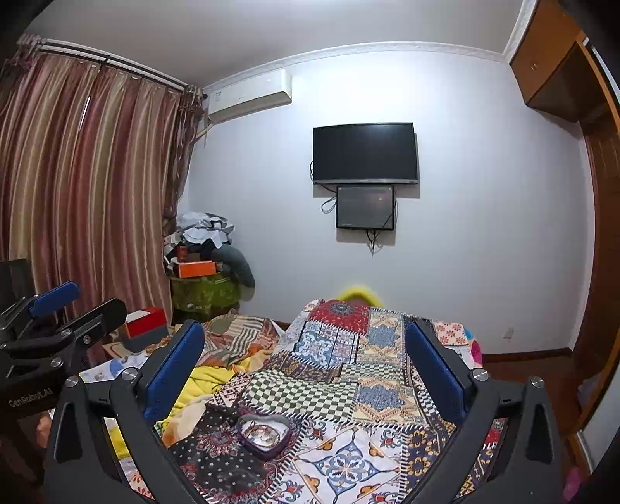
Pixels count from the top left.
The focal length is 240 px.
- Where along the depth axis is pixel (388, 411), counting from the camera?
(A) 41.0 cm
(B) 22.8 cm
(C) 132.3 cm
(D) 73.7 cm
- A
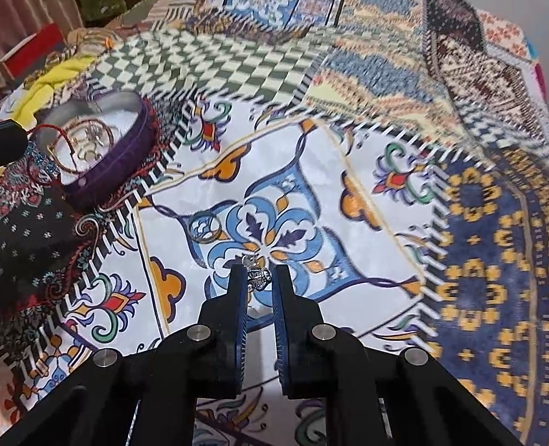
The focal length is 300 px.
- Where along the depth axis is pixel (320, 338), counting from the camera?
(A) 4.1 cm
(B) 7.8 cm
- B
